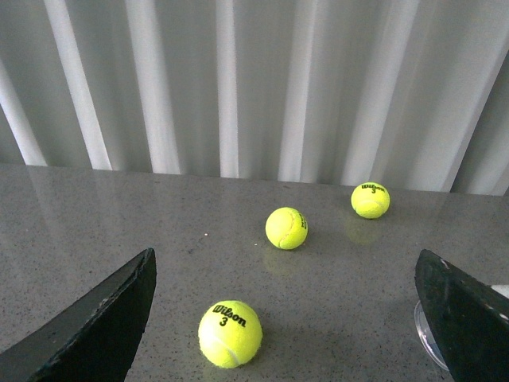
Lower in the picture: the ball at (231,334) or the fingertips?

The ball at (231,334) is lower in the picture.

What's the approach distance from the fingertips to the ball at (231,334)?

The ball at (231,334): 5.0 inches.

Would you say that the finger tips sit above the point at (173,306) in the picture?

Yes.

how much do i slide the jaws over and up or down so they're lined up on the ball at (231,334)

Just 1.2 inches left and 8.2 inches down.

